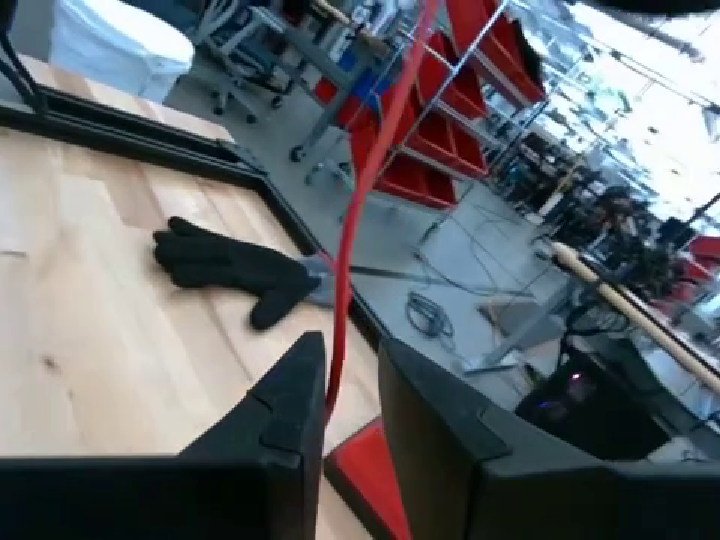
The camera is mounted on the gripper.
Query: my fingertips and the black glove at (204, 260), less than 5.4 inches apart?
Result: No.
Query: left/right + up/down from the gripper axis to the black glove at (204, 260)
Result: 4.0 inches to the left / 3.3 inches down.
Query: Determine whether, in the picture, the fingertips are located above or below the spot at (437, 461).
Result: Above.
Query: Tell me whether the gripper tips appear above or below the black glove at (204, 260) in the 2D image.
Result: Below.
